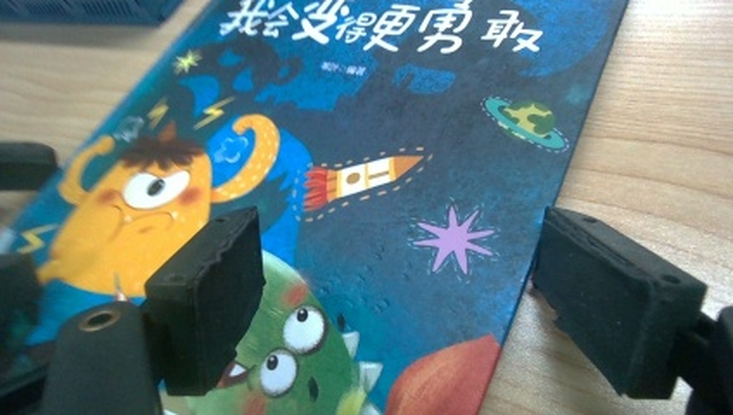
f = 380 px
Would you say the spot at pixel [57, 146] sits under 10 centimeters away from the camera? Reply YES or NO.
NO.
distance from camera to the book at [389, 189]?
12.2 centimeters.
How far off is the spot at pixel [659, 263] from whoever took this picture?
6.4 centimeters.
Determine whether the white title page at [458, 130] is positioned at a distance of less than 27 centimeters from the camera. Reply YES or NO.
No white title page visible.
